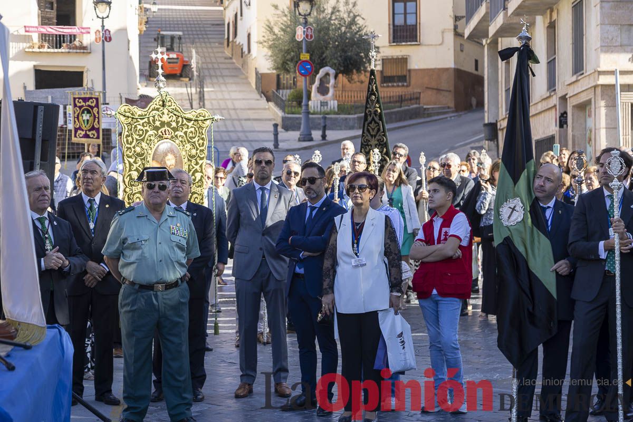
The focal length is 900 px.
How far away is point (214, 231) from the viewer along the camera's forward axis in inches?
344

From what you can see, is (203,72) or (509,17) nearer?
(509,17)

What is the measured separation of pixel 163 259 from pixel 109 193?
3.95m

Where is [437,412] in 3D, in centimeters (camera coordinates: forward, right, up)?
(739, 98, -164)

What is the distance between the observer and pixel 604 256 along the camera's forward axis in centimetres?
672

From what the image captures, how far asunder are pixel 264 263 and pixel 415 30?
40368mm

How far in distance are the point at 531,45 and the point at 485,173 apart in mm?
13211

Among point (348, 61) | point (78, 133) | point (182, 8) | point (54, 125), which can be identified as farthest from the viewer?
point (182, 8)

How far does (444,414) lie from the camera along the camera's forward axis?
24.0ft

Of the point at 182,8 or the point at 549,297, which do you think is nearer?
the point at 549,297

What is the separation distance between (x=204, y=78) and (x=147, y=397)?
45.9 m

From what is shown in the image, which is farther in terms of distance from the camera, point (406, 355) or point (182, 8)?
point (182, 8)

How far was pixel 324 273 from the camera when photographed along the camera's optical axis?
23.7ft

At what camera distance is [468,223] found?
301 inches

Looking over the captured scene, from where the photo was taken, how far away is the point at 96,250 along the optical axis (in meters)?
8.11

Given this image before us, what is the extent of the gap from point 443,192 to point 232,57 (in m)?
54.0

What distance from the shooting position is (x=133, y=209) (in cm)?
712

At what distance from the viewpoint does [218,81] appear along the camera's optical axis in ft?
170

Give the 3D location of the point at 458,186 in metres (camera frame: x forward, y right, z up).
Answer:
(12.34, 1.93, 0.33)

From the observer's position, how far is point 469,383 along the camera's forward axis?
816 cm

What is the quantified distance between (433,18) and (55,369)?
43948mm

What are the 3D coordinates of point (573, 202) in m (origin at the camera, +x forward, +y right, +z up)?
(11.99, 3.41, 0.12)

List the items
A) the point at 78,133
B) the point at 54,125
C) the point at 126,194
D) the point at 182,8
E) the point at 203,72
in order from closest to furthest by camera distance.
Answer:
the point at 54,125
the point at 126,194
the point at 78,133
the point at 203,72
the point at 182,8
